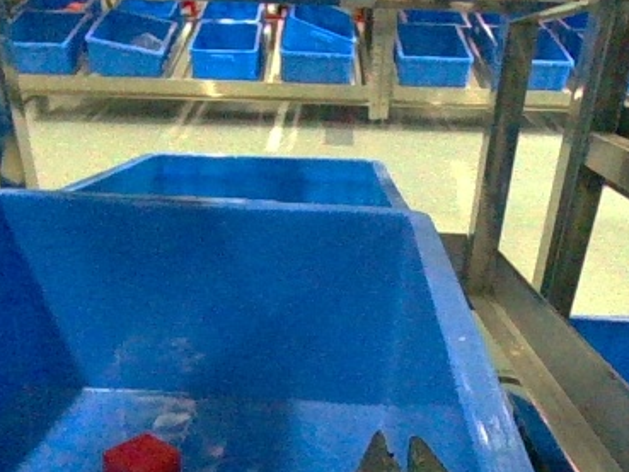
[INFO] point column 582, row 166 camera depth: 35 in
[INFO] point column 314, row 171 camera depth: 38 in
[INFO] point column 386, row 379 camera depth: 22 in
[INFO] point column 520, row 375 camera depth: 28 in
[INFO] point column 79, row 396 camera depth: 22 in
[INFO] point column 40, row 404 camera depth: 22 in
